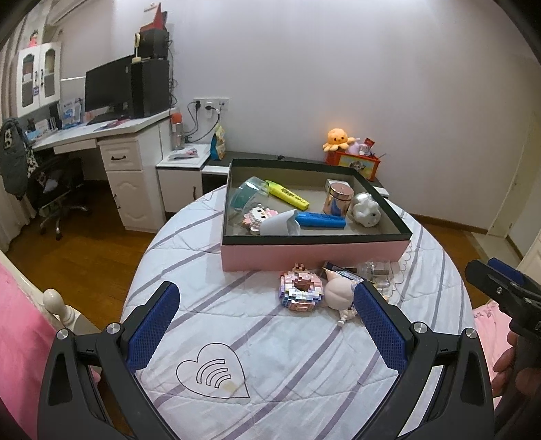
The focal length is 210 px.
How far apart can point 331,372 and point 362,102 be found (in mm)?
1507

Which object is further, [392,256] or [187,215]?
[187,215]

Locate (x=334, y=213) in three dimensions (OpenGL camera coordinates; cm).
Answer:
(11.4, 1.1, -36.6)

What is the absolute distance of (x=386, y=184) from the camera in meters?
1.54

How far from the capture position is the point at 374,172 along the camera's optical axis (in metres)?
1.26

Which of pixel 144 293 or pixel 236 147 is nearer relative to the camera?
pixel 144 293

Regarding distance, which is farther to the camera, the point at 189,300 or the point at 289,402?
the point at 189,300

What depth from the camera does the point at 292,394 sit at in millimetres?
145

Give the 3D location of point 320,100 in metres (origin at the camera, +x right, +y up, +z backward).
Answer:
(0.330, 0.786, -1.205)

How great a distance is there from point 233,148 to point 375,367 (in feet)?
4.85

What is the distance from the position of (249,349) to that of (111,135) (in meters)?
1.22

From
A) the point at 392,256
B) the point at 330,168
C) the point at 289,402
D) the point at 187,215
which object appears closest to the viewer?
the point at 289,402

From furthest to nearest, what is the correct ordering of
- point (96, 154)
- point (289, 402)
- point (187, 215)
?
point (96, 154) > point (187, 215) > point (289, 402)

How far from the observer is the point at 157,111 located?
1047 mm

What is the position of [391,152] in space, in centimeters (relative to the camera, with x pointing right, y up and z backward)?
(94.0, 51.9, -138.4)

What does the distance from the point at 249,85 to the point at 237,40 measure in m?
0.34

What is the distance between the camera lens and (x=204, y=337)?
0.18m

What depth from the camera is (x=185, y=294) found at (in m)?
0.22

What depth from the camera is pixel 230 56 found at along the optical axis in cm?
103.3

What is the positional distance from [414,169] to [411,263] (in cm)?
157.7

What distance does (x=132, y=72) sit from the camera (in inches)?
30.63

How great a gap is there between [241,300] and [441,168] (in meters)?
2.04

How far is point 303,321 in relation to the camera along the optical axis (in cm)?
21.3
